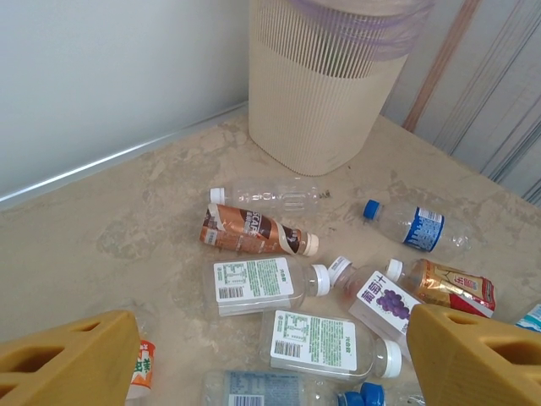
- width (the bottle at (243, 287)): 66 mm
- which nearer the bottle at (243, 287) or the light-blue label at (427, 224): the bottle
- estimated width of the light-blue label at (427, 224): 42 mm
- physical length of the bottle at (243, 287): 154 mm
